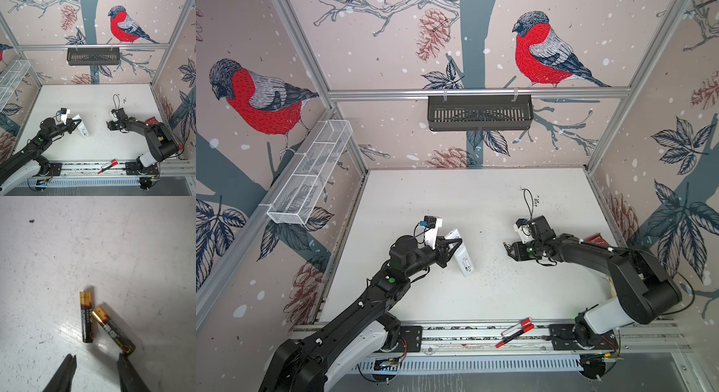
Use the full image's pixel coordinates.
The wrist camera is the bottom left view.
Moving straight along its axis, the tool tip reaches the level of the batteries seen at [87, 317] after 18 millimeters.
